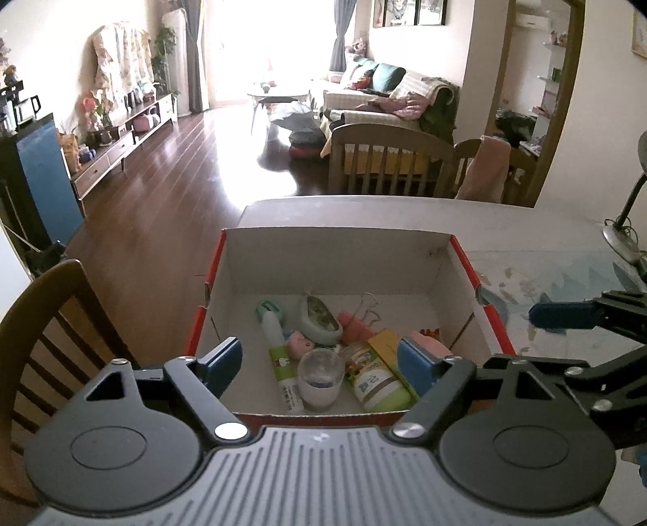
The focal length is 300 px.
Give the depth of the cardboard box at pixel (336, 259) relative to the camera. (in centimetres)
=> about 36.8 centimetres
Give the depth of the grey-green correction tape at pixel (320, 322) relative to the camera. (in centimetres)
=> about 33.1 centimetres
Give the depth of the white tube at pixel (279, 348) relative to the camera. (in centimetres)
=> about 29.8 centimetres
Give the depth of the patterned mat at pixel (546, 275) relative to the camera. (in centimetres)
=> about 46.6 centimetres
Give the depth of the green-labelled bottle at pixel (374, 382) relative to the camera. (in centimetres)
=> about 27.0 centimetres
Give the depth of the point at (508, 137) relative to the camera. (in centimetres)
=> about 284.3 centimetres
